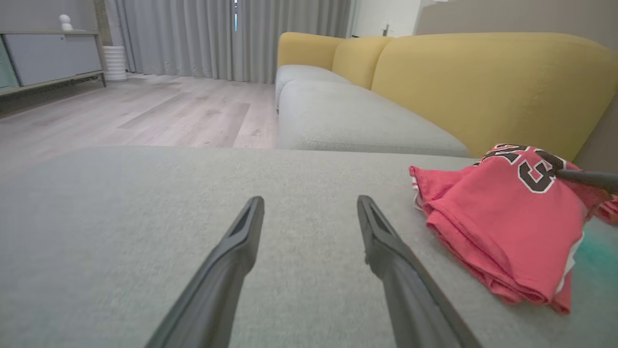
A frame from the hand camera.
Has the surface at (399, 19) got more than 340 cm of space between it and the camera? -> no
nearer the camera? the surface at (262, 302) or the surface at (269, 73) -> the surface at (262, 302)
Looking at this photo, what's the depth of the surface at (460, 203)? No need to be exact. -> approximately 24 cm
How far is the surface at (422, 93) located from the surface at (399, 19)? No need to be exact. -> approximately 122 cm
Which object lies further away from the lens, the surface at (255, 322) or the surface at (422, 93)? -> the surface at (422, 93)
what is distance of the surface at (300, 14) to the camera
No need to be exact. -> approximately 303 cm
